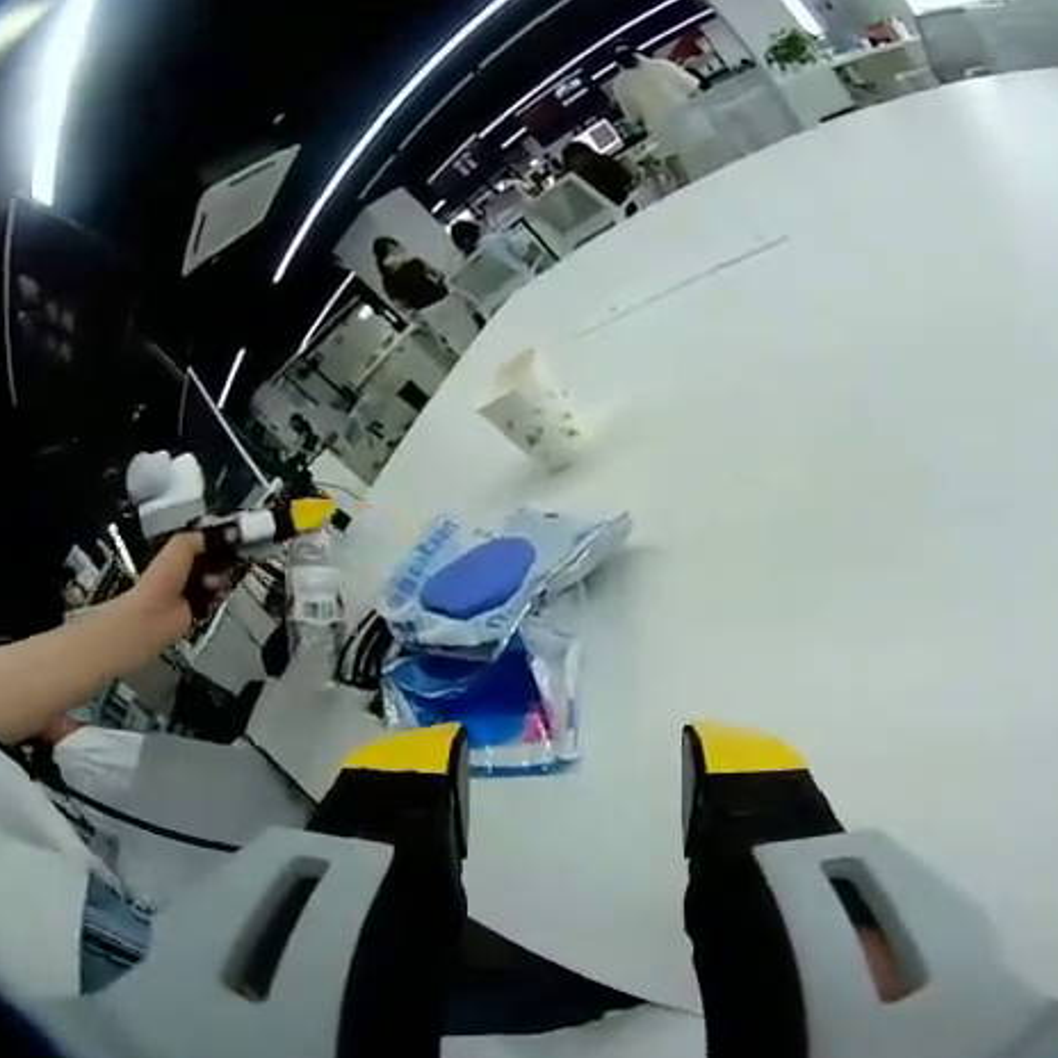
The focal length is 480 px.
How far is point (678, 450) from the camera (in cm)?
29.8
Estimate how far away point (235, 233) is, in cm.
259.6
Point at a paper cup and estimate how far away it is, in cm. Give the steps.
Location: (527, 407)
Edge pixels: (511, 439), (562, 388)
Span in pixels = √((562 − 511)² + (439 − 388)²) = 72 px
Real span ≈ 5.5 cm
Depth = focal length × real span ÷ span in pixels = 480 × 5.5 ÷ 72 = 36.7 cm
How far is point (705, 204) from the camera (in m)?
0.65
